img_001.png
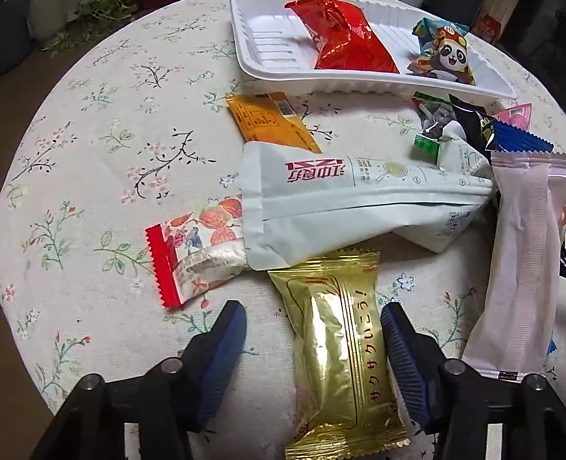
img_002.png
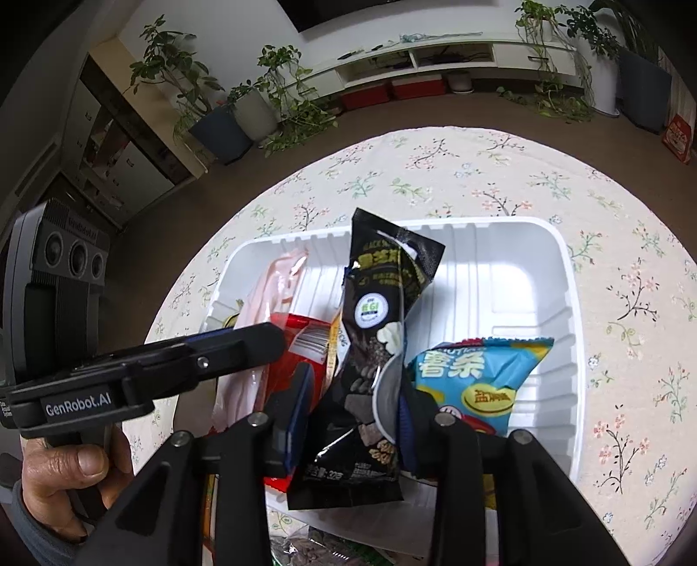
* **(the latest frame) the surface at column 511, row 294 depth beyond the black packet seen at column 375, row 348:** 1.9 in
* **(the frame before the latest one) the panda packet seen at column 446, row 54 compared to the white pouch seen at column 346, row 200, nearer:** the white pouch
